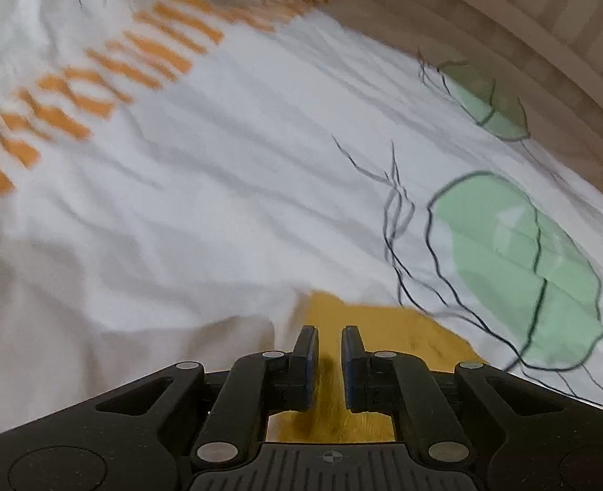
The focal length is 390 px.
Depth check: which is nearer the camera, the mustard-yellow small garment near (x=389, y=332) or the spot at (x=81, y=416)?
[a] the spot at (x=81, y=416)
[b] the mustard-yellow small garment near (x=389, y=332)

[a] the spot at (x=81, y=416)

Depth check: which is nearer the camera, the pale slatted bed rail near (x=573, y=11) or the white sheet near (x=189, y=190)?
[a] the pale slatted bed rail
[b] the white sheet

[b] the white sheet

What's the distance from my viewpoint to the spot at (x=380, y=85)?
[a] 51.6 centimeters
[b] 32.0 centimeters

[a] 51.6 centimeters

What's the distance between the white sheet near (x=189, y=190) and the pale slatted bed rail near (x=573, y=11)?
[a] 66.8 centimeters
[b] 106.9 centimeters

[b] 106.9 centimeters

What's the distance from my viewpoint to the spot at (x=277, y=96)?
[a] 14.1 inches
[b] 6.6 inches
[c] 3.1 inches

[a] 14.1 inches

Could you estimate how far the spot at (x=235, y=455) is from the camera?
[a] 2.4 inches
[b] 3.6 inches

[a] 2.4 inches

